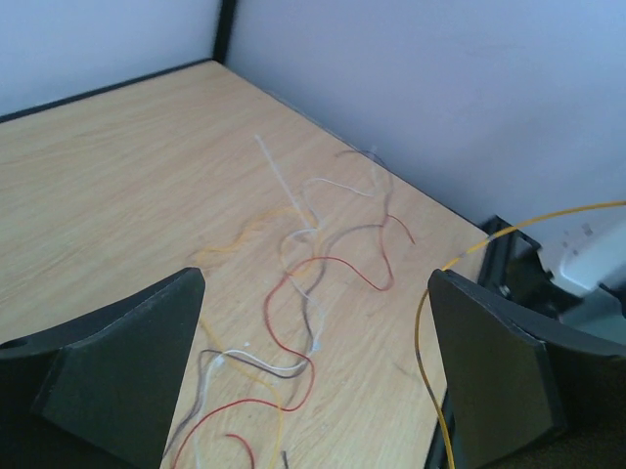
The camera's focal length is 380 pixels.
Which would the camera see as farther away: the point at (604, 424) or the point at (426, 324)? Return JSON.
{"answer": "point at (426, 324)"}
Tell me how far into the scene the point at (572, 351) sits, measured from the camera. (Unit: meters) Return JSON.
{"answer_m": 0.068}
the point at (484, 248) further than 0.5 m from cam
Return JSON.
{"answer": true}
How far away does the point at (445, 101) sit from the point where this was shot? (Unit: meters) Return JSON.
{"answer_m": 0.739}
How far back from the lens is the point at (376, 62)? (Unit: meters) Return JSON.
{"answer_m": 0.760}
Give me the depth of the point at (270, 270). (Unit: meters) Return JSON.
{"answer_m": 0.522}
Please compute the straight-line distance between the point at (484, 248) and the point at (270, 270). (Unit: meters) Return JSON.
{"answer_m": 0.439}
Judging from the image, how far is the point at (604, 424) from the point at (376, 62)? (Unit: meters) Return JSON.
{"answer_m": 0.798}
